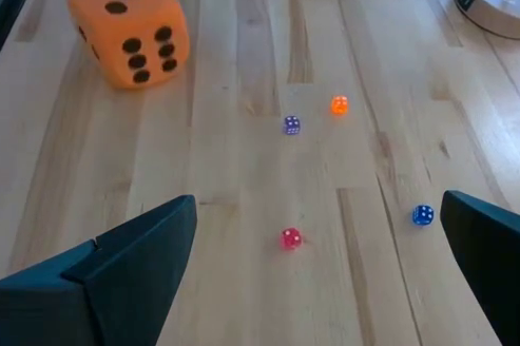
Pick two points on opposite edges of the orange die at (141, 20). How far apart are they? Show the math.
Physical size ≈ 8.7 cm
Edges: (88, 45), (178, 3)
Apparent size = √((178 - 88)² + (45 - 3)²) = 99 px
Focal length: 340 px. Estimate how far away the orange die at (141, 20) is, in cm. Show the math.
Depth = focal length · physical size / apparent size = 340 · 8.7 / 99 = 29.9 cm
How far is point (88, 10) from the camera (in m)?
0.274
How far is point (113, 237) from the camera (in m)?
0.074
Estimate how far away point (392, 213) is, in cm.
31.3
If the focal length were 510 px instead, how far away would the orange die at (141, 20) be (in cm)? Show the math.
Depth = focal length · physical size / apparent size = 510 · 8.7 / 99 = 44.8 cm
